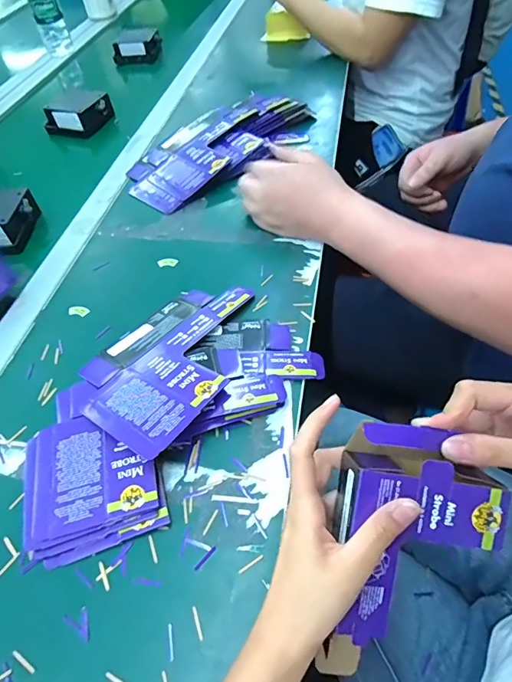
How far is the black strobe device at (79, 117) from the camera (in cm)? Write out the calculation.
Endpoints: (44, 112), (114, 112)
Physical span ≈ 12.5 cm
Span in the image = 114 - 44 = 70 px
Focal length ≈ 440 px
Distance from the camera = focal length × physical span / span in the image = 440 × 12.5 / 70 = 78.6 cm
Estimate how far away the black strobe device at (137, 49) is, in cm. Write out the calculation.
Endpoints: (112, 46), (161, 46)
Physical span ≈ 10.7 cm
Span in the image = 161 - 112 = 49 px
Distance from the camera = focal length × physical span / span in the image = 440 × 10.7 / 49 = 96.1 cm
